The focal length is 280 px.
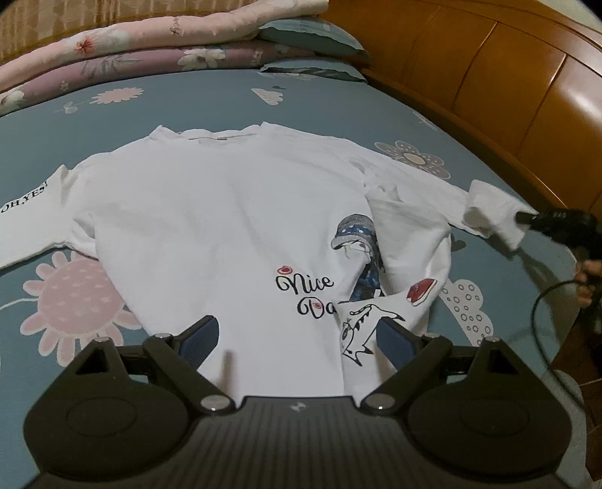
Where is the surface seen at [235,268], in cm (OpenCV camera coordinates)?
(-5.3, 1.2, 22.9)

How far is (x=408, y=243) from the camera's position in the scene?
24.6 cm

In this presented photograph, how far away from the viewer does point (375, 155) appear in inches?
18.30

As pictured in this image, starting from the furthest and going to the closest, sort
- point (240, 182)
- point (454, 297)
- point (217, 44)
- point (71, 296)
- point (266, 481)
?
point (217, 44)
point (240, 182)
point (454, 297)
point (71, 296)
point (266, 481)

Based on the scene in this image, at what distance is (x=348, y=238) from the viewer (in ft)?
0.929

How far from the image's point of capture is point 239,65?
81.1cm

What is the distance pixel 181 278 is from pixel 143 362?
0.132 meters

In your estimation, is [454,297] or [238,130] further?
[238,130]

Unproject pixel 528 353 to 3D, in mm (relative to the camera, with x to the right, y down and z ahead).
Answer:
(279, 121, 238)

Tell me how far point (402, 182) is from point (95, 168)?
0.466 metres

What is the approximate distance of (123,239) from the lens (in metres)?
0.220

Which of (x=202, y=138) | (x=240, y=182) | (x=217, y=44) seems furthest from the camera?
(x=217, y=44)

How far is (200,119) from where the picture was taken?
45.3 cm

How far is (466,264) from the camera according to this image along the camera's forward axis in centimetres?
32.1

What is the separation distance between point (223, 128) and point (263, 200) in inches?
8.61

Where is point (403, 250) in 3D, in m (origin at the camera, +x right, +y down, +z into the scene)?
(0.096, -0.003, 0.246)

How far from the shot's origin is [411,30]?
73.0 centimetres

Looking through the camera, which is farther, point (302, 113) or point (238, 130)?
point (302, 113)

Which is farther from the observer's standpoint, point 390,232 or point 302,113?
point 302,113

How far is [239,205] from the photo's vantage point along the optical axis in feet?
0.985

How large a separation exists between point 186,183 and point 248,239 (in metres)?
0.125

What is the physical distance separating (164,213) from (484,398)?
0.299 m

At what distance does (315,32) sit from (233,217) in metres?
0.909
